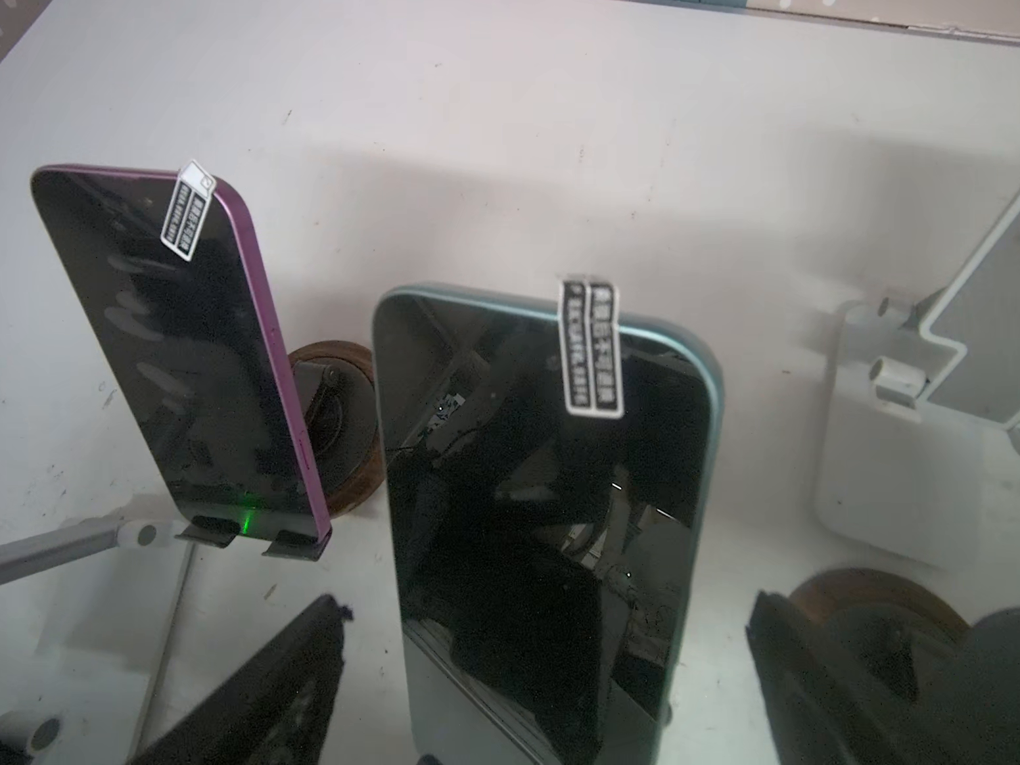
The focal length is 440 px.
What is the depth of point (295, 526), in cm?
19.3
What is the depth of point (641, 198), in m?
0.275
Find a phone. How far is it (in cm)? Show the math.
Position in the image: (183, 323)
Edges: (124, 169), (299, 556)
Apparent span = sqrt((299 - 124)**2 + (556 - 169)**2) = 425 px
Real span ~ 15.0 cm
Depth = focal length * real span / apparent span = 440 * 15.0 / 425 = 15.5 cm
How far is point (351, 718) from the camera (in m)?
0.203
